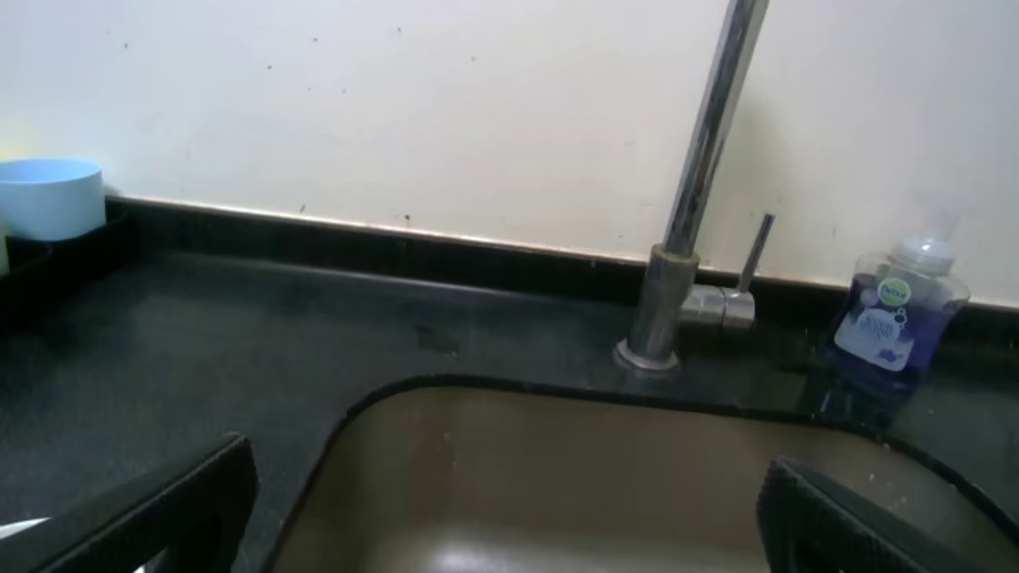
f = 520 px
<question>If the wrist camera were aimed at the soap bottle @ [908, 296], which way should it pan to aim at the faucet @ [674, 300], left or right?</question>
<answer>left</answer>
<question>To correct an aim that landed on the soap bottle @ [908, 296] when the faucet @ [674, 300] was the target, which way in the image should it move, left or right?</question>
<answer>left</answer>
